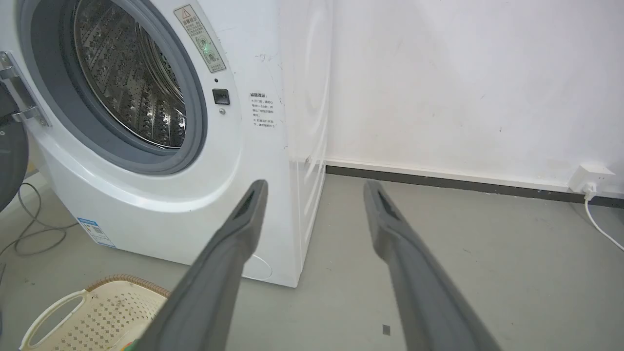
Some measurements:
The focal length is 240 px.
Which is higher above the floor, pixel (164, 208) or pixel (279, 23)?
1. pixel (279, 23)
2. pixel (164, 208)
1
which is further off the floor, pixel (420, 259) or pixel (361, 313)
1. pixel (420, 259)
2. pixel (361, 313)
1
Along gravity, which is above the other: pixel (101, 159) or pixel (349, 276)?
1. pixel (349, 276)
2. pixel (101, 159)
2
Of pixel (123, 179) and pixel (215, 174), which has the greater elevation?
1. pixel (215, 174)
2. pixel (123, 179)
1
